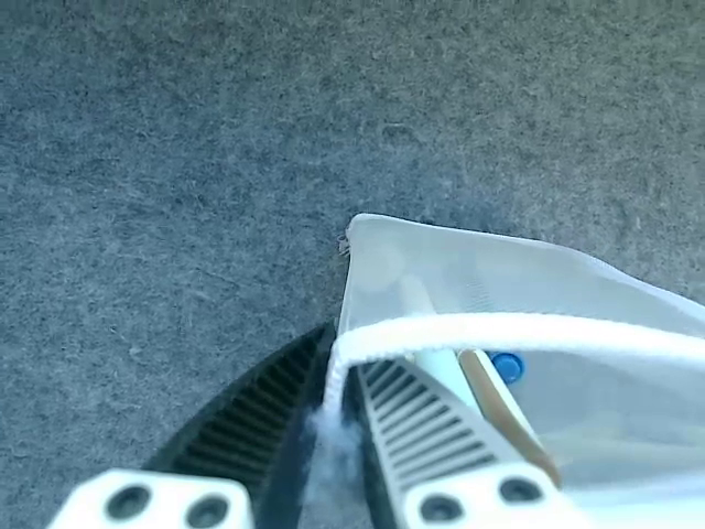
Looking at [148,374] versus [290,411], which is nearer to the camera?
[290,411]

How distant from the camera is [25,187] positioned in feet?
0.85

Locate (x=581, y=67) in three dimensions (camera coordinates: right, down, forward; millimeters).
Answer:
(136, -114, 294)

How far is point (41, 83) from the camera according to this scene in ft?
0.85

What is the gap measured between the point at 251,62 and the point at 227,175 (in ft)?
0.21

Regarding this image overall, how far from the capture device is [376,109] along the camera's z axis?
0.922ft

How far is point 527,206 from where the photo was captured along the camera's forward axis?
29.1 centimetres

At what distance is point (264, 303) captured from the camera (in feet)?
0.90

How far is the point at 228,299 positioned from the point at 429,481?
20.7 centimetres

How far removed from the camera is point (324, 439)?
10.9cm

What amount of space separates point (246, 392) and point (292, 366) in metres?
0.01

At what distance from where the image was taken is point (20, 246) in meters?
0.26

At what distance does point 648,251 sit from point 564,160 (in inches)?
2.96

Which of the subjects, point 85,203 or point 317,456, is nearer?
point 317,456

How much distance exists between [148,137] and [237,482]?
229 millimetres

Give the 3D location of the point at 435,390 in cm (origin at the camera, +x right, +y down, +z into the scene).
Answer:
(1.8, 2.6, 10.2)

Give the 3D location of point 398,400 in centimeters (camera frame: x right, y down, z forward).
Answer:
(1.0, 2.8, 10.2)

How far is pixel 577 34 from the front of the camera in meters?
0.29

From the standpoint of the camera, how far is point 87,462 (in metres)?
0.26

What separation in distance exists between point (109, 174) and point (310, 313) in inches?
5.10
